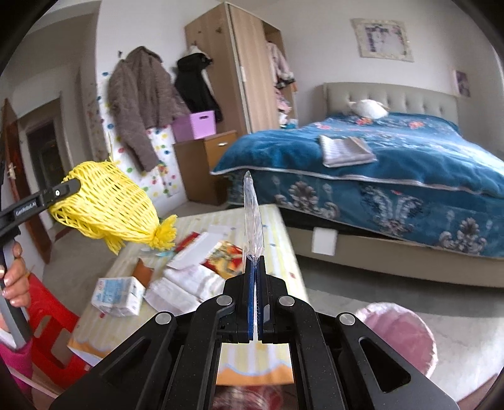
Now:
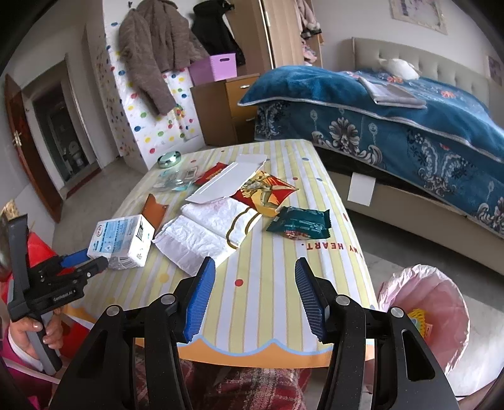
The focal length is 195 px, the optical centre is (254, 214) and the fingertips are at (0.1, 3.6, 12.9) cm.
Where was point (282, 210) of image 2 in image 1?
[238, 273]
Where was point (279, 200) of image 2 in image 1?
[236, 266]
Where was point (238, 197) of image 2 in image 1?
[206, 264]
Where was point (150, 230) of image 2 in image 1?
[141, 288]
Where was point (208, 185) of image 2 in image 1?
[184, 254]
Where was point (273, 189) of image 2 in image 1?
[232, 257]
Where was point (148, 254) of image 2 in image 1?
[140, 306]
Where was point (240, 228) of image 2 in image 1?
[206, 288]
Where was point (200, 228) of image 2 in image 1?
[178, 288]
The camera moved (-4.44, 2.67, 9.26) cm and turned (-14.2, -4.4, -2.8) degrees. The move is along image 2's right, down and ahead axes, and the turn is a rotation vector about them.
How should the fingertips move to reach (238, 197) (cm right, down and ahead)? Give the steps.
In image 1: (206, 264)
Lens distortion: too large to triangulate
Depth ≈ 29.7 cm
Right of the camera = (x − centre x) × depth / focal length = (238 − 254) × 29.7 / 195 = -2.4 cm
Down from the camera = (y − centre y) × depth / focal length = (197 − 214) × 29.7 / 195 = -2.6 cm
Offset = (right, down, depth) − fingertips = (-2.4, -2.6, 29.7) − (0.1, 3.6, 12.9) = (-2.5, -6.2, 16.8) cm
Between the fingers? no
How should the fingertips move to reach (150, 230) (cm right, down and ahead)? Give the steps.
In image 1: (141, 288)
Lens distortion: too large to triangulate
Depth ≈ 25.7 cm
Right of the camera ≈ -15.4 cm
Down from the camera ≈ 2.3 cm
Offset = (right, down, depth) − fingertips = (-15.4, 2.3, 25.7) − (0.1, 3.6, 12.9) = (-15.5, -1.3, 12.8) cm
Between the fingers? no
